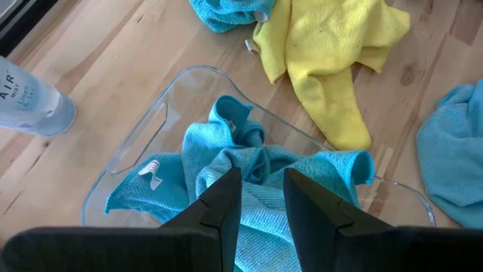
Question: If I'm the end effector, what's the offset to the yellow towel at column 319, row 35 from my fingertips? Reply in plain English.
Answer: 9 cm right, 7 cm up and 25 cm forward, gripper frame.

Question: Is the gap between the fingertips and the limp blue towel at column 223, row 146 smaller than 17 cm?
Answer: Yes.

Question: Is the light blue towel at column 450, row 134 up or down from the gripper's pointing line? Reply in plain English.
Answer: For pointing at the light blue towel at column 450, row 134, the required vertical shift in gripper coordinates is down.

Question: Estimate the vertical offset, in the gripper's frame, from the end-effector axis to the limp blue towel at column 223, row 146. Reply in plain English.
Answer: The up/down offset of the limp blue towel at column 223, row 146 from the tool axis, in gripper coordinates, is 3 cm down.

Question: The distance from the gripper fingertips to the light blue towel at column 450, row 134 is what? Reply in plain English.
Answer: It measures 30 cm.

